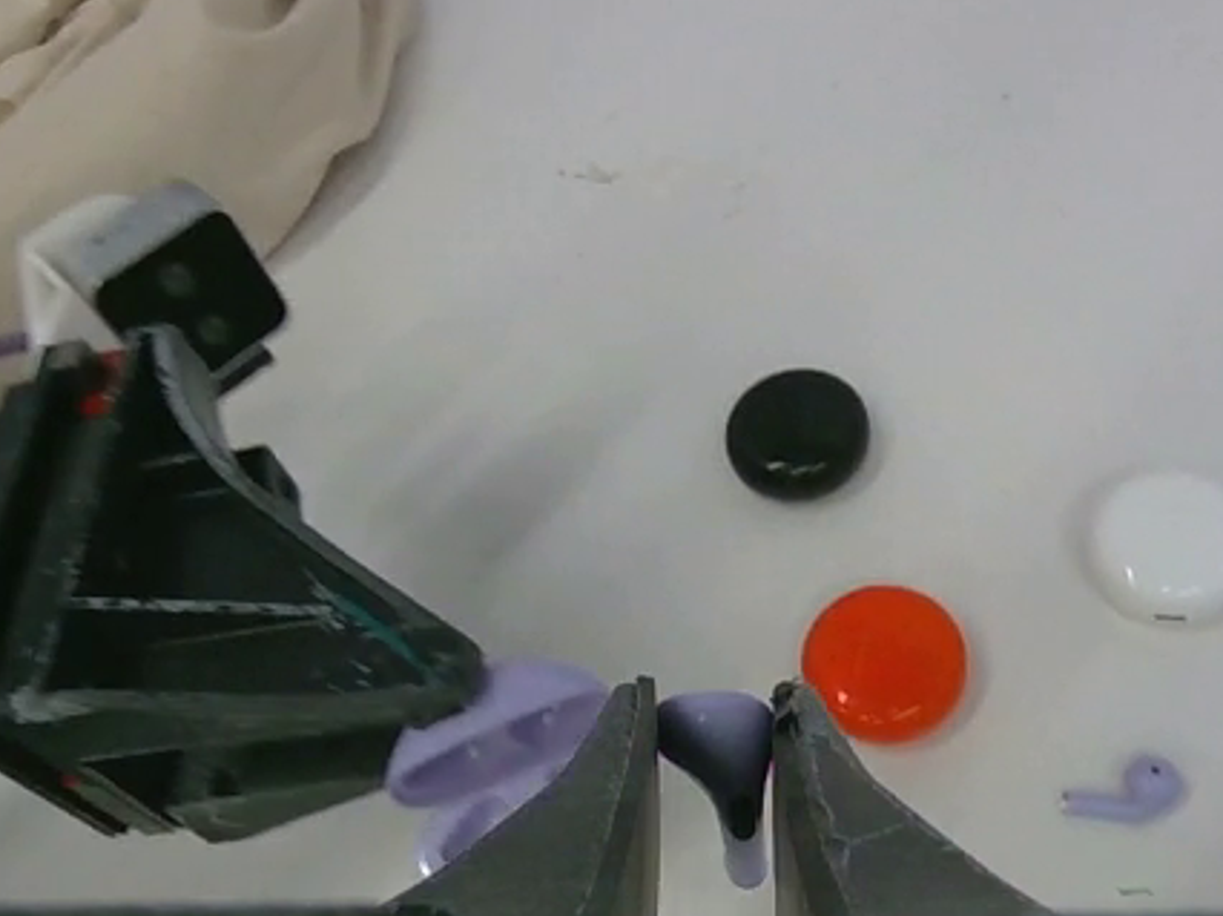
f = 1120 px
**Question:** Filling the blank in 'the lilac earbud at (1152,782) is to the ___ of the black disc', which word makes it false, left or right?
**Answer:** left

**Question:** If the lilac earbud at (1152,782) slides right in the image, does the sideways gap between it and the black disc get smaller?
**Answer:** no

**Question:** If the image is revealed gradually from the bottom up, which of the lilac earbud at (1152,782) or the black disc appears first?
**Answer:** the lilac earbud

